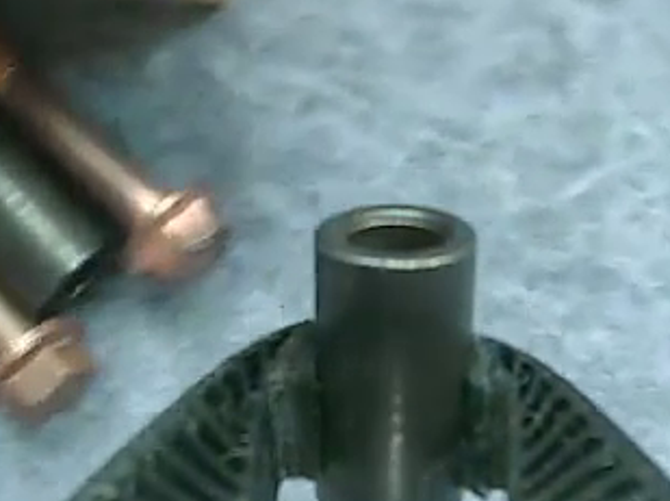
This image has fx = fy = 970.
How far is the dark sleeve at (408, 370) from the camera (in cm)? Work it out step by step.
Real size ≈ 1.7 cm
Edge pixels: (317, 370), (469, 370)
Apparent size = 469 - 317 = 152 px
Distance = focal length · real size / apparent size = 970 · 1.7 / 152 = 10.8 cm
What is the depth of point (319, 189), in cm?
18.0
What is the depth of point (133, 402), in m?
0.175
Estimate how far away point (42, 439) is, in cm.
17.4
